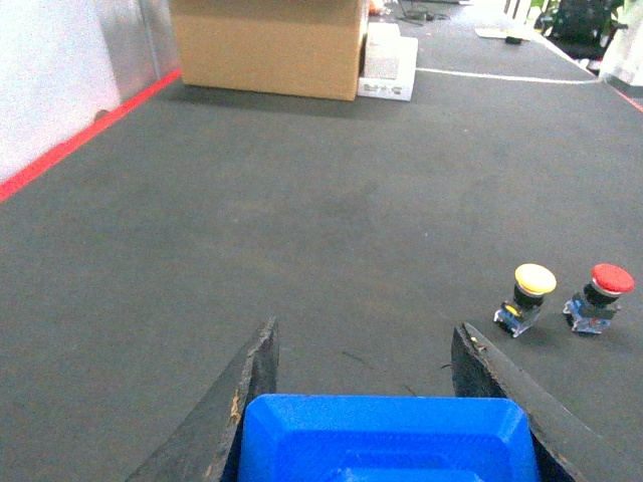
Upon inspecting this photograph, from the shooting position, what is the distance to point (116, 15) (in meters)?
0.91

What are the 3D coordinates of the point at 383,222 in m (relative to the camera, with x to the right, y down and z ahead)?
(0.080, -0.044, 0.619)

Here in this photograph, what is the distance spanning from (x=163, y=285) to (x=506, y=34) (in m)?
1.92

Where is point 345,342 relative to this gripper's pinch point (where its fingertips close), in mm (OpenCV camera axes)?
(7, 76, 336)

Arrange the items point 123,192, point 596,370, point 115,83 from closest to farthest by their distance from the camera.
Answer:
point 596,370 < point 123,192 < point 115,83

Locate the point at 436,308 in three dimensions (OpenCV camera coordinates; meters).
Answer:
(0.125, 0.069, 0.480)

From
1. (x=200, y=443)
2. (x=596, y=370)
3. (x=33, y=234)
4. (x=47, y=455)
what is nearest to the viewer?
(x=200, y=443)

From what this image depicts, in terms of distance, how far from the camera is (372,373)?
16.03 inches

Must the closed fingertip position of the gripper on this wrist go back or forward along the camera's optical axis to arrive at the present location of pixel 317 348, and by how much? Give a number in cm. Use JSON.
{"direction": "forward", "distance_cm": 32.8}

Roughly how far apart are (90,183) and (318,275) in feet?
1.45

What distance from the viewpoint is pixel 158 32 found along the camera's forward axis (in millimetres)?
1076

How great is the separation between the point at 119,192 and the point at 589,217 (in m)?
0.77

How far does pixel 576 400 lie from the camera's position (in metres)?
0.39

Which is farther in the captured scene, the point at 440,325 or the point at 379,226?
the point at 379,226

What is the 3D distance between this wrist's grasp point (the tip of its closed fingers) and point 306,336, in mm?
349

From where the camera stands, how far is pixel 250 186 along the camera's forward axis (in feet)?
2.25

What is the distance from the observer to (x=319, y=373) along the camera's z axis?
1.329 feet

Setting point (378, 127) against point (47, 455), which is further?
point (378, 127)

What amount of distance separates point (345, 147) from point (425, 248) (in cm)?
34.2

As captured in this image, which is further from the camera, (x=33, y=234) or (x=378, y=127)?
(x=378, y=127)

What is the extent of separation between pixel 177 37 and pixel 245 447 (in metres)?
1.12

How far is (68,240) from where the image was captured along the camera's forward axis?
55.5cm

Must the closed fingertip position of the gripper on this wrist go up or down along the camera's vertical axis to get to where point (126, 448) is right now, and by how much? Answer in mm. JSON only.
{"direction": "down", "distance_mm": 145}

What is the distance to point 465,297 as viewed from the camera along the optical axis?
1.626 ft

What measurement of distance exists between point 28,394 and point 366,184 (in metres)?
0.54

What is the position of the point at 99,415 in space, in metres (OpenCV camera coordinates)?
(-0.207, 0.148, 0.363)

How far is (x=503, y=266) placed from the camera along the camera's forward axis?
0.55 meters
